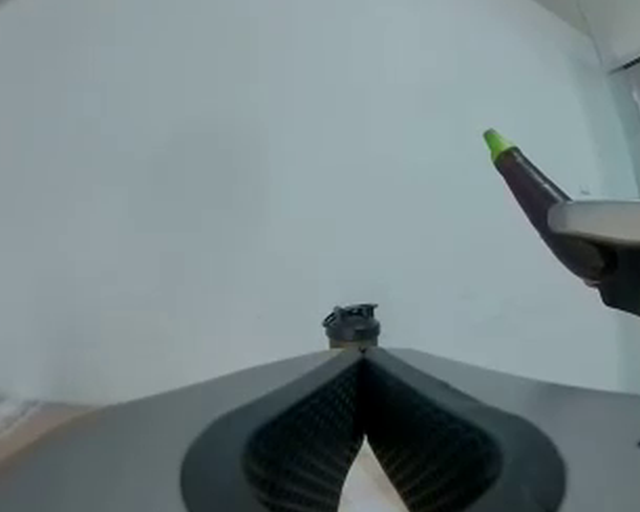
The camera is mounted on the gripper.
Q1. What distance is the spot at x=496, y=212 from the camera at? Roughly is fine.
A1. ~90 centimeters

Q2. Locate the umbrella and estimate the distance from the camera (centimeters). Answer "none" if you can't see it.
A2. none

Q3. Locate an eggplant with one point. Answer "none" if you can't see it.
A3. x=525, y=177

